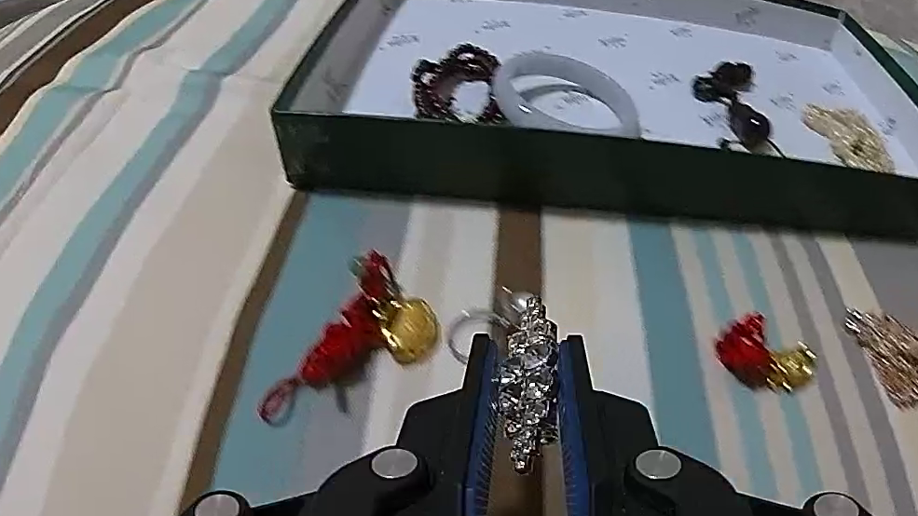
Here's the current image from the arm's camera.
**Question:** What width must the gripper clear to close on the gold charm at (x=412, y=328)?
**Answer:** 17 millimeters

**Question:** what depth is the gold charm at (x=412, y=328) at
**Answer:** The camera is 168 millimeters from the gold charm at (x=412, y=328).

